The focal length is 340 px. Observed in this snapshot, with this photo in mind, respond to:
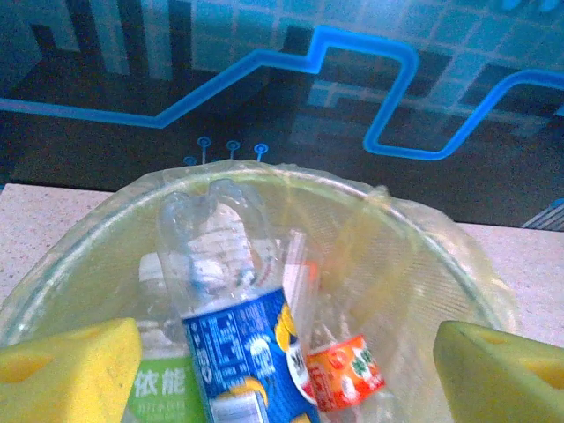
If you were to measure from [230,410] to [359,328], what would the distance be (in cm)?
15.7

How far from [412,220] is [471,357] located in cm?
16.3

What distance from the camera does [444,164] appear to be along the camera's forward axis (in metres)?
0.489

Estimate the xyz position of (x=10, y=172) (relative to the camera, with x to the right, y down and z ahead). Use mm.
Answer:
(-380, -54, 474)

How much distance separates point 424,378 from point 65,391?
0.246 m

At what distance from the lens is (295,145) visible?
0.451 m

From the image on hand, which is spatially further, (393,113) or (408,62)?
(393,113)

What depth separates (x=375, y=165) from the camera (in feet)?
1.594

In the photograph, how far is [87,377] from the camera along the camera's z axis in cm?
7.1

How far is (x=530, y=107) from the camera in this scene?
40.7cm

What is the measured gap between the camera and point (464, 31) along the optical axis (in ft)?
1.078

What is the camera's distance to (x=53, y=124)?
40.7cm

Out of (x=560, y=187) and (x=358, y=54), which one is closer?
(x=358, y=54)

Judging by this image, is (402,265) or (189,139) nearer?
(402,265)

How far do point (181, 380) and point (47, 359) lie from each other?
0.419ft

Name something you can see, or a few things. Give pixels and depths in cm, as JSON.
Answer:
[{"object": "orange-labelled bottle", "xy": [345, 374], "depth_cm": 25.1}, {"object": "green-labelled bottle", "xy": [163, 386], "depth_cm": 18.1}, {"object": "blue-labelled bottle", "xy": [238, 339], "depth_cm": 15.6}]

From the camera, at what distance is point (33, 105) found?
38.2 centimetres

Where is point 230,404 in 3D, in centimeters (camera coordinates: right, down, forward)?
(-2.3, 8.7, 15.2)
